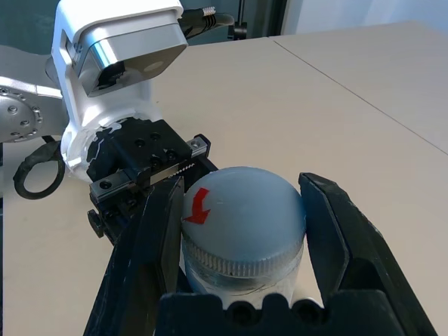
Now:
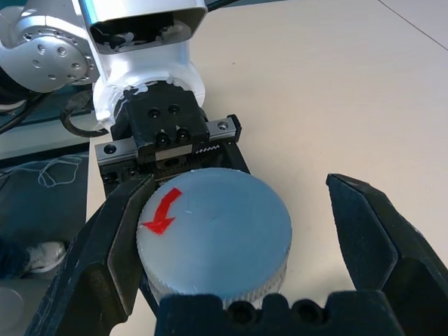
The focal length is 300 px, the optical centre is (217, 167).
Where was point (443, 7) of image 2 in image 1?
[331, 49]
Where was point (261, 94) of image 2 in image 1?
[194, 126]
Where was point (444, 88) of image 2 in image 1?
[347, 112]
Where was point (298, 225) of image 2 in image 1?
hidden
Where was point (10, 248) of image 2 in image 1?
out of view
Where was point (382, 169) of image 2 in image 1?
hidden
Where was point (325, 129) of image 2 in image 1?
[258, 154]
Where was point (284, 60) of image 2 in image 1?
[210, 94]
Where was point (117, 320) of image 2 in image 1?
on the gripper
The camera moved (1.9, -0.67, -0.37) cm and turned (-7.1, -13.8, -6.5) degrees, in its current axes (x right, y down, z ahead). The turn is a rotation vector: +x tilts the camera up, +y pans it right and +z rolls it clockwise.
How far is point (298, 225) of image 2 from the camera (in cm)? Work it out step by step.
In image 1: hidden, so can't triangulate
Estimated depth ≈ 32.3 cm
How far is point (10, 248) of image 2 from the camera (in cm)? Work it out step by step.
In image 1: out of view, so can't triangulate
Estimated depth ≈ 88.7 cm
